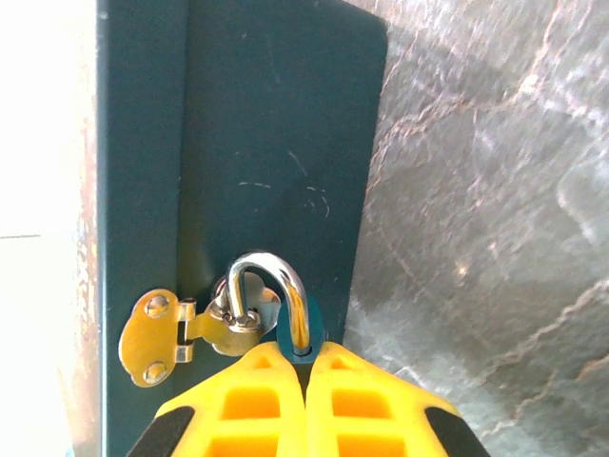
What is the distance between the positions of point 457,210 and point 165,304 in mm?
73

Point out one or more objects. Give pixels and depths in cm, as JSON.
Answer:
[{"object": "padlock", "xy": [297, 309], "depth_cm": 8.5}, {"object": "hasp", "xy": [157, 335], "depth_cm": 8.3}, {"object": "box", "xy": [266, 123], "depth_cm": 8.8}]

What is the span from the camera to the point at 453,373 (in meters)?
0.10

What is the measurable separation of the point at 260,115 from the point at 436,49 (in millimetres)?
49

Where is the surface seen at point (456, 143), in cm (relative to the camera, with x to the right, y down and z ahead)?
(3.7, -2.0, 9.2)

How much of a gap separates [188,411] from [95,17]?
6.9cm

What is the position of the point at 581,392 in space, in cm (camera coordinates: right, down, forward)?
(5.5, 3.4, 7.5)

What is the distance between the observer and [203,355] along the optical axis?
95mm

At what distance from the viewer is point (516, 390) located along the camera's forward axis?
84 millimetres

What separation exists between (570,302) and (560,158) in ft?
0.10

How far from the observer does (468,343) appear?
92mm

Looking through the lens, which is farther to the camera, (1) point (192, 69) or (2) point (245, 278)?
(2) point (245, 278)

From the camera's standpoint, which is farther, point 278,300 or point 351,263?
point 351,263

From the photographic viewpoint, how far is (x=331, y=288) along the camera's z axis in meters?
0.12

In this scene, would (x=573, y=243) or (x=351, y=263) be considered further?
(x=351, y=263)

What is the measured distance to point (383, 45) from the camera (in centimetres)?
10.5

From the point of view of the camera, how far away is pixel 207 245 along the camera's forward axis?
0.09 meters

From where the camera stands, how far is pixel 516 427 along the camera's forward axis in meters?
0.09
